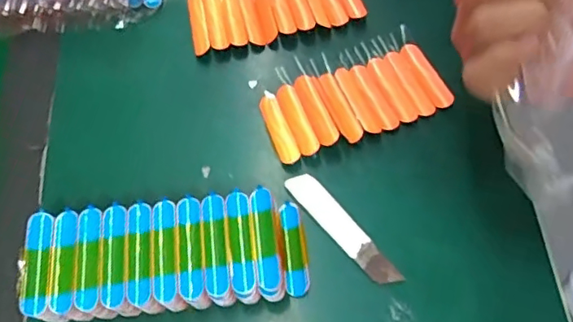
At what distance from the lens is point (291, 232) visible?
0.37m

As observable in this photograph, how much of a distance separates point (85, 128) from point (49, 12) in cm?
11.4

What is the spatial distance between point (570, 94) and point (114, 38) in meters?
0.35

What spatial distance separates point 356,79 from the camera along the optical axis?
1.394 ft

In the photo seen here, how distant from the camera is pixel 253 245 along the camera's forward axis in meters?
0.33

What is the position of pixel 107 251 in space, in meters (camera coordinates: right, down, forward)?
(-0.110, 0.056, 0.335)

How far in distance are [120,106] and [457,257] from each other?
278 millimetres

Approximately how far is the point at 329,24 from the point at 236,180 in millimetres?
153

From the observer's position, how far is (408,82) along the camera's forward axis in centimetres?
42.4

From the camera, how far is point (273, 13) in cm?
45.2

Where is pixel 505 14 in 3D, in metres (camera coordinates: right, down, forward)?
(0.116, -0.077, 0.288)

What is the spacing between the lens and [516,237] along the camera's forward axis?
0.37m

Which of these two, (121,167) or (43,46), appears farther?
(43,46)

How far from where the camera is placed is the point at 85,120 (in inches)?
16.83

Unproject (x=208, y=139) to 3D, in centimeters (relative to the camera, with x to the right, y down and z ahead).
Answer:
(-5.9, -1.6, 41.4)

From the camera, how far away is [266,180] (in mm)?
392

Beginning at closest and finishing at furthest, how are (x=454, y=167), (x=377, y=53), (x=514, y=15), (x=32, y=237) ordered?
(x=514, y=15)
(x=32, y=237)
(x=454, y=167)
(x=377, y=53)

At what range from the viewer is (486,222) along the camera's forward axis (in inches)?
14.68

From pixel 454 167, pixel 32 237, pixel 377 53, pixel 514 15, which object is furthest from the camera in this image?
pixel 377 53

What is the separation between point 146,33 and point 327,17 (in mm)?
154

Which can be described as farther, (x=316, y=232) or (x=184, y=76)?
(x=184, y=76)

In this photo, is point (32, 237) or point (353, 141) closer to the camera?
point (32, 237)

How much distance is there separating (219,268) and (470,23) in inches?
7.85
